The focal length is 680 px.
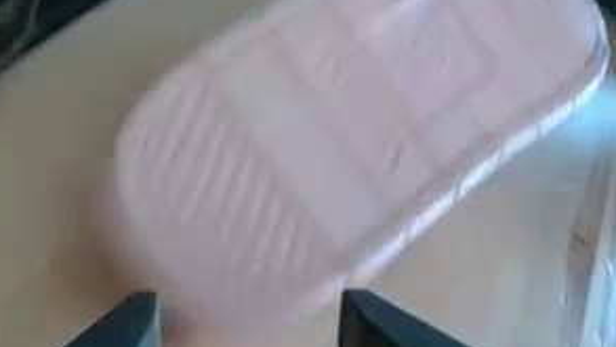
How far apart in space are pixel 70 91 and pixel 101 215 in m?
0.045

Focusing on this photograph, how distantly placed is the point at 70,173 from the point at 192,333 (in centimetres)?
5.9

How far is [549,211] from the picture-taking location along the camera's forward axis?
1.134ft

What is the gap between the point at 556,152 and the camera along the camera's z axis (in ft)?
1.243

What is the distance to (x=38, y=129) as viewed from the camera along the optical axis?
0.635ft

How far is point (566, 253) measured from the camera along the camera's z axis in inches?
13.20

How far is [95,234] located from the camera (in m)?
0.188

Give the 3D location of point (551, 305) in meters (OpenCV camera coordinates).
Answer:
(0.101, 0.056, 0.306)

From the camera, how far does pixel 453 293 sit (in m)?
0.271

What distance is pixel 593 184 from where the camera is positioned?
0.386 m

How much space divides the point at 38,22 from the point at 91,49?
0.063ft

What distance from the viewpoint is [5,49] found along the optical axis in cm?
18.0

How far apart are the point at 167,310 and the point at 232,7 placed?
0.143 metres

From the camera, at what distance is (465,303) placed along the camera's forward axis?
0.273 m

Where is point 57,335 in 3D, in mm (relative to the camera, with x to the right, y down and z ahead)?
(-64, 41, 165)

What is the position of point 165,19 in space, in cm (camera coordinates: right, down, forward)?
(-5.4, -5.8, 25.4)
